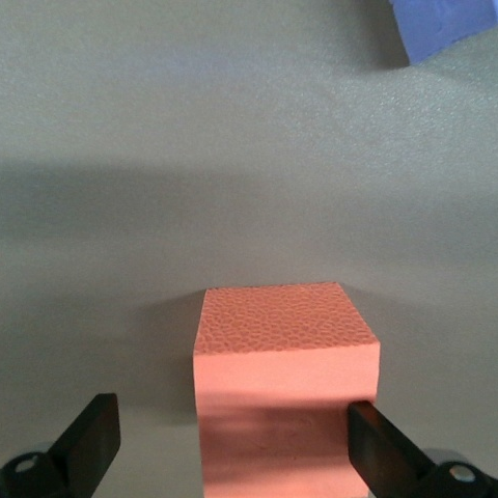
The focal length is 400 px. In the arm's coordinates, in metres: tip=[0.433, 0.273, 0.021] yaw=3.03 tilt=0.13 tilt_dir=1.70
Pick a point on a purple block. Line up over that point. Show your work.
Purple block: pixel (431, 25)
Spot straight below the gripper: (237, 396)
Gap right in the image ≈ 0.069 m
Gap up in the image ≈ 0.139 m
Image right, in the arm's axes = (cos(yaw), sin(yaw)) = (cos(3.03), sin(3.03)) = (-0.994, 0.111)
Image up, in the arm's axes = (-sin(yaw), cos(yaw)) = (-0.111, -0.994)
Move = gap right * image right + gap up * image up = 0.069 * (-0.994, 0.111) + 0.139 * (-0.111, -0.994) = (-0.084, -0.131) m
Goal = tip + move = (0.433, 0.273) + (-0.084, -0.131) = (0.349, 0.142) m
Length of the move = sqrt((-0.084)^2 + (-0.131)^2) = 0.156 m
Already lined up (within 0.02 m)? 0.156 >= 0.02, so no
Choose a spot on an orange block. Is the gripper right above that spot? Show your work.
Orange block: pixel (285, 353)
Spot straight below the gripper: (237, 396)
Gap right in the image ≈ 0.017 m
Gap up in the image ≈ 0.034 m
Image right, in the arm's axes = (cos(yaw), sin(yaw)) = (cos(3.03), sin(3.03)) = (-0.994, 0.111)
Image up, in the arm's axes = (-sin(yaw), cos(yaw)) = (-0.111, -0.994)
Move = gap right * image right + gap up * image up = 0.017 * (-0.994, 0.111) + 0.034 * (-0.111, -0.994) = (-0.021, -0.032) m
Goal = tip + move = (0.433, 0.273) + (-0.021, -0.032) = (0.412, 0.241) m
Length of the move = sqrt((-0.021)^2 + (-0.032)^2) = 0.038 m
Lined up (within 0.02 m)? 0.038 >= 0.02, so no
